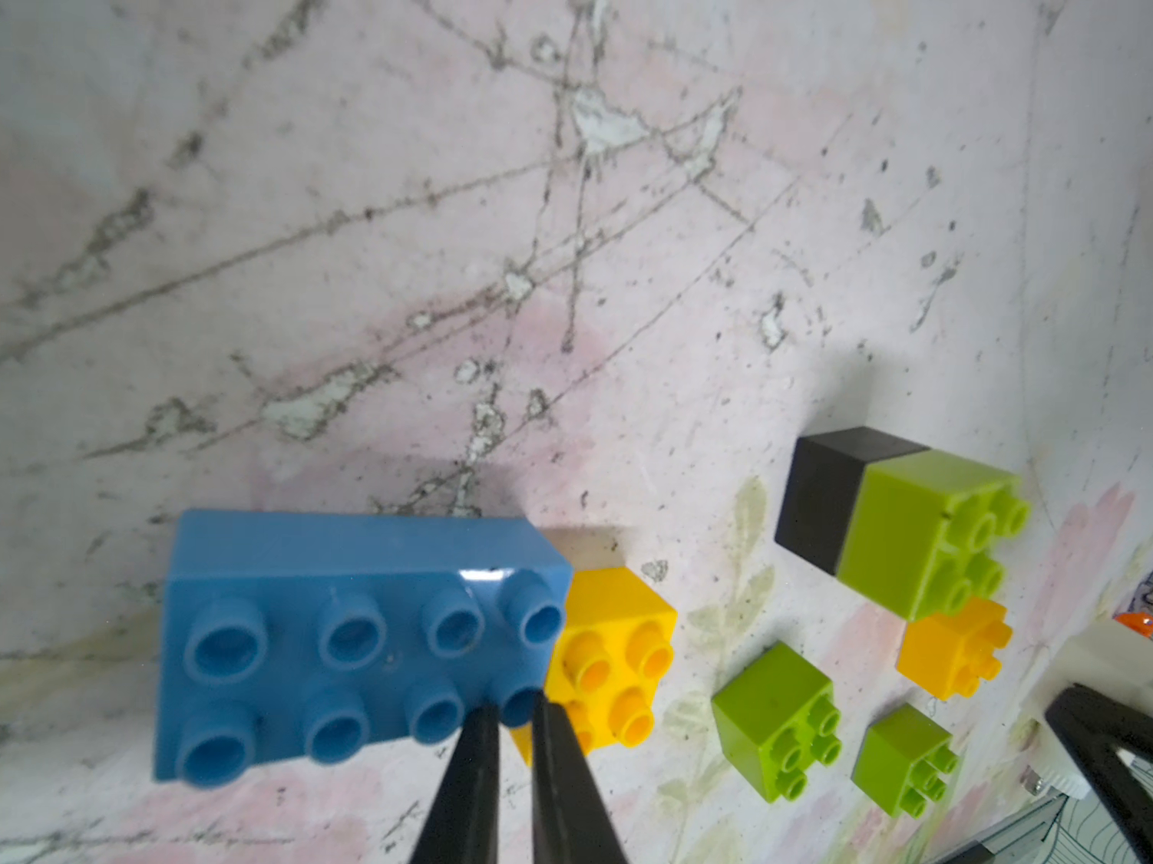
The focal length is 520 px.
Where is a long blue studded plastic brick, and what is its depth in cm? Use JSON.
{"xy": [345, 628], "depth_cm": 7.6}
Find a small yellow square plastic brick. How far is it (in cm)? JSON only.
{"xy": [949, 647], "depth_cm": 19.8}
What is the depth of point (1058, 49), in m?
0.143
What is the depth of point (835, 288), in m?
0.132
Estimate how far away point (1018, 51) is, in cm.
13.5
